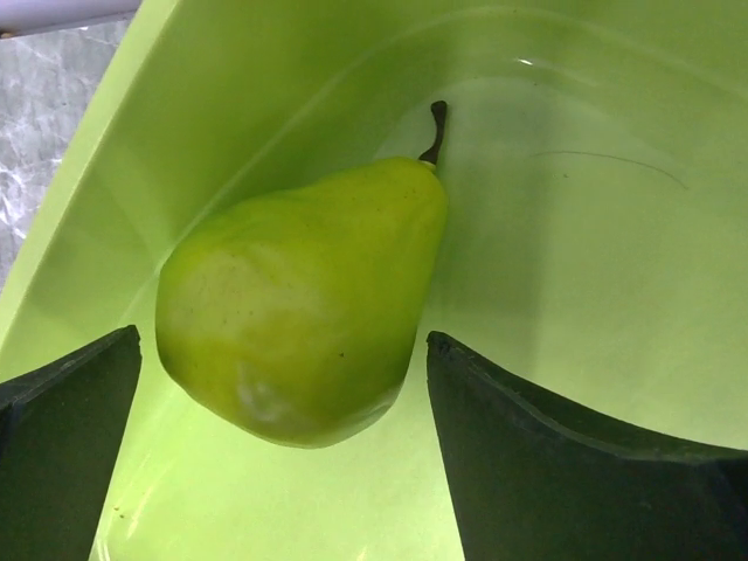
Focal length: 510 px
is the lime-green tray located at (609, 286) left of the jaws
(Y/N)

N

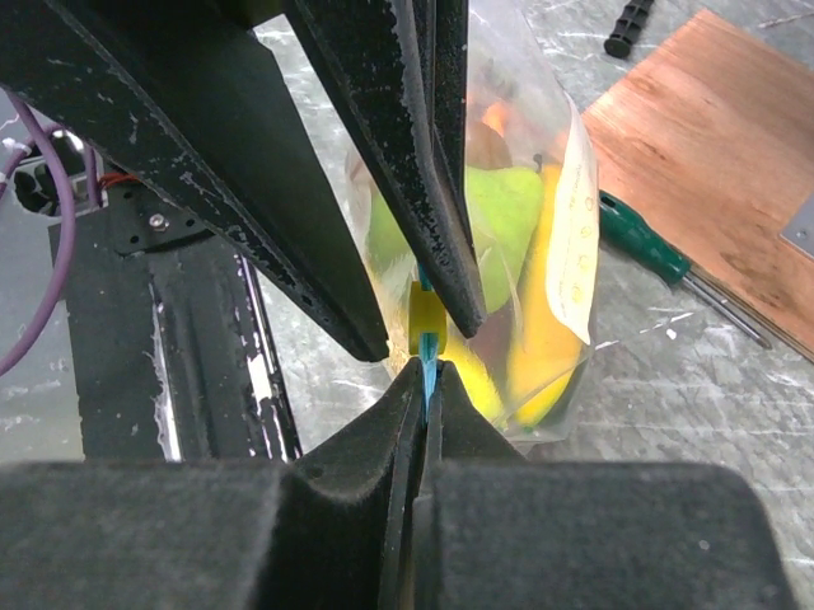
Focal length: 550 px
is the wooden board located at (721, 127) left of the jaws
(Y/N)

N

